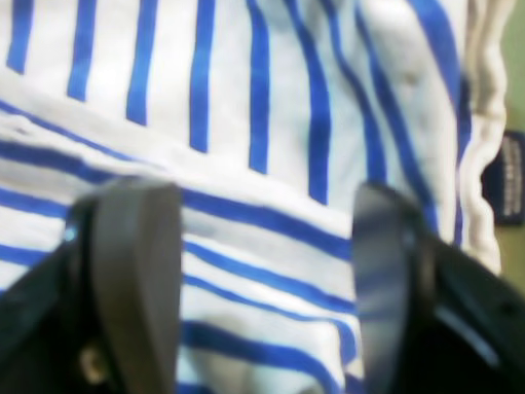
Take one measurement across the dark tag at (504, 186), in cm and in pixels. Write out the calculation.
Real size ≈ 3.2 cm
Endpoints: (503, 225), (507, 131)
Apparent size = √((507 - 503)² + (225 - 131)²) = 94 px
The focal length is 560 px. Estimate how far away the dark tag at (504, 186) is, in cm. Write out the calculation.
Depth = focal length · real size / apparent size = 560 · 3.2 / 94 = 19.1 cm
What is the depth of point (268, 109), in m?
0.170
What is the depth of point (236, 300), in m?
0.145
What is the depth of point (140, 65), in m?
0.178
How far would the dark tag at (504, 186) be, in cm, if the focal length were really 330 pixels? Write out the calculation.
Depth = focal length · real size / apparent size = 330 · 3.2 / 94 = 11.2 cm
